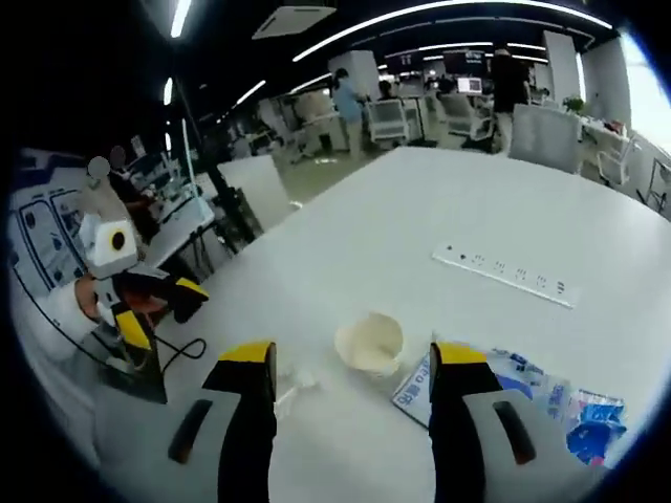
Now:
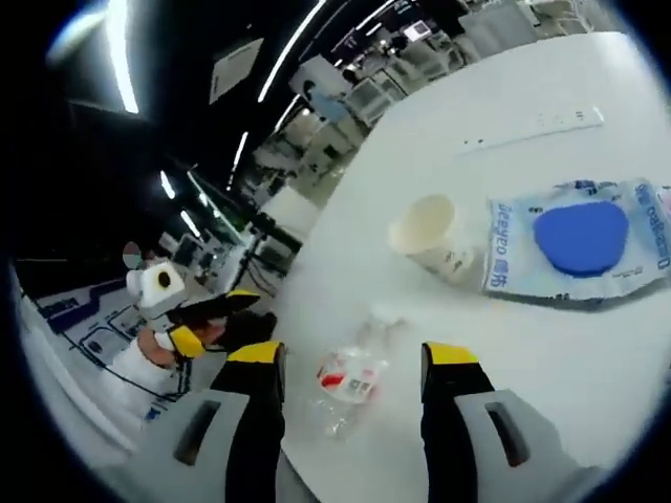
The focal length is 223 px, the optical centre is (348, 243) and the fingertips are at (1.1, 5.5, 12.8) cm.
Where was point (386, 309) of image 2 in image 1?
[307, 366]
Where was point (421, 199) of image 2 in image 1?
[377, 313]
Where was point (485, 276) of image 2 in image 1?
[397, 391]
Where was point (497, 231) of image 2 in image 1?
[425, 363]
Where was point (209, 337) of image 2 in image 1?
[146, 308]
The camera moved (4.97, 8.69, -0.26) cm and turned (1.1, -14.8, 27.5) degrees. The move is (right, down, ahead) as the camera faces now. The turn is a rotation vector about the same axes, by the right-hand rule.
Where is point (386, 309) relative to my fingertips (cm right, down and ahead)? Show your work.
Same point in image 1: (307, 366)
Lens distortion: too large to triangulate
Estimated depth ≈ 27.7 cm
Right of the camera ≈ 4.9 cm
Down from the camera ≈ 8.5 cm
Offset = (right, down, depth) − fingertips = (4.9, 8.5, 27.7) − (1.1, 5.5, 12.8) = (3.8, 3.0, 14.9) cm
Between the fingers? no
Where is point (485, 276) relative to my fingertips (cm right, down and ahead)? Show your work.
Same point in image 1: (397, 391)
Lens distortion: too large to triangulate
Estimated depth ≈ 17.9 cm
Right of the camera ≈ 13.0 cm
Down from the camera ≈ 3.0 cm
Offset = (right, down, depth) − fingertips = (13.0, 3.0, 17.9) − (1.1, 5.5, 12.8) = (11.9, -2.5, 5.1) cm
Between the fingers? no
